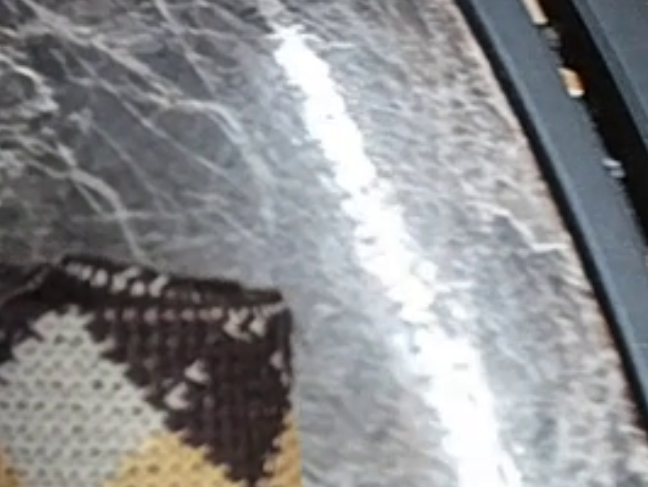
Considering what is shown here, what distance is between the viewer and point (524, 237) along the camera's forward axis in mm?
115

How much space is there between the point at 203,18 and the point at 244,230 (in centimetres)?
3.1

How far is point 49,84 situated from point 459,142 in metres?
0.057

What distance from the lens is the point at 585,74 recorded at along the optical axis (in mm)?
123

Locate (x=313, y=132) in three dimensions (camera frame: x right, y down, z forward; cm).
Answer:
(-0.1, -1.5, 11.4)

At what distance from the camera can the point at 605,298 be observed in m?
0.116

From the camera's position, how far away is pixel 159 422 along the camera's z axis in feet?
0.210

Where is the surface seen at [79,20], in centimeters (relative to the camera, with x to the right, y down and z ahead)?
(-3.3, -3.2, 11.2)

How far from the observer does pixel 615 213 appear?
0.389ft

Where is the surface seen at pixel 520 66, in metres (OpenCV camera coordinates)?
(0.029, -0.026, 0.121)

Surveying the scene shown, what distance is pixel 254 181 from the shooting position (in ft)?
0.365

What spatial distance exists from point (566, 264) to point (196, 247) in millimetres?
51

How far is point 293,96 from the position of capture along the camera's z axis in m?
0.114

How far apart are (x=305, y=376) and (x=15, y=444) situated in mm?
49

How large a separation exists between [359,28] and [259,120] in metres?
0.021

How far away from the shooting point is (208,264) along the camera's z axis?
108 millimetres

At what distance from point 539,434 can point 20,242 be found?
0.074 m

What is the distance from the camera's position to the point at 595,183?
0.391ft
